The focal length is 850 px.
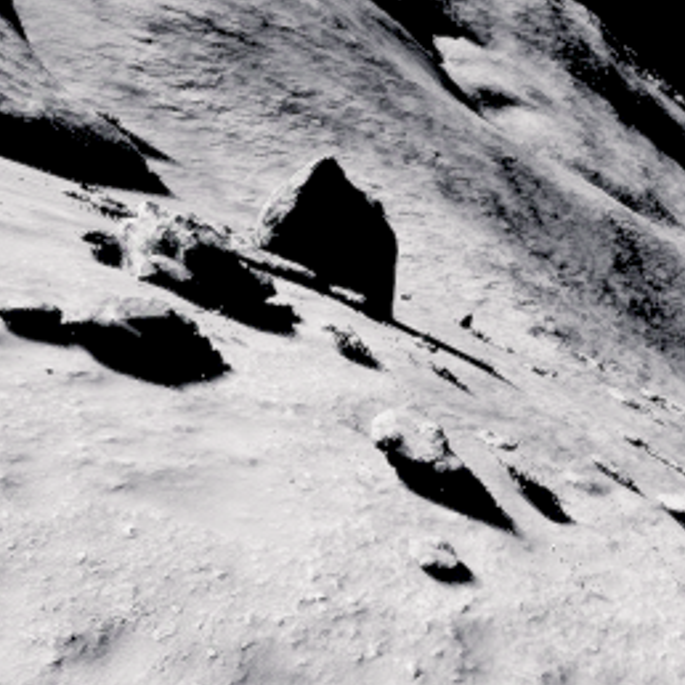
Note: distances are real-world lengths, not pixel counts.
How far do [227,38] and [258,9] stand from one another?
11.6 m

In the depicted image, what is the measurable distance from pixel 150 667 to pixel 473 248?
47.1 m

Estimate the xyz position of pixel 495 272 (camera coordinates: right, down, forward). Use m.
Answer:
(8.61, -3.55, 48.44)

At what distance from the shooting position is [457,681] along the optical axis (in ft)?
22.8

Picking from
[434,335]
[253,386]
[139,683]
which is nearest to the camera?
[139,683]

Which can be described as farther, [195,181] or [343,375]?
[195,181]

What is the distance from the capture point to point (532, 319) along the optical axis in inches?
1688

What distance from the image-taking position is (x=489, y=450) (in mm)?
12057

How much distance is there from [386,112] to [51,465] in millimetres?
66821

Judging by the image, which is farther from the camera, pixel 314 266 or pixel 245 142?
pixel 245 142

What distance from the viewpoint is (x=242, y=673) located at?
631cm

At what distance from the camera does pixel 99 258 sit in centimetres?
1381

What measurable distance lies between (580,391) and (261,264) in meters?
13.7

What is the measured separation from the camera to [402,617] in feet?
24.5

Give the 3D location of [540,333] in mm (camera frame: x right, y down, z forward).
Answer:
(9403, -252, 40353)

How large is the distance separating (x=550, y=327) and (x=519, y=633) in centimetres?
3694

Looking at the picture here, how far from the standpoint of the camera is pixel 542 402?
19.1m

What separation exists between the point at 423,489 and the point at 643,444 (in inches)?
532

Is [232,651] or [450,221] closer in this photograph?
[232,651]

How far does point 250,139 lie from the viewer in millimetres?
49677

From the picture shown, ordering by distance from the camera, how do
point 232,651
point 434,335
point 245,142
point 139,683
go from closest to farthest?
point 139,683 → point 232,651 → point 434,335 → point 245,142

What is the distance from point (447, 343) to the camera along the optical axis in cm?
2170

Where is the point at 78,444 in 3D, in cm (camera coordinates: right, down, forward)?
(-253, 105, 850)
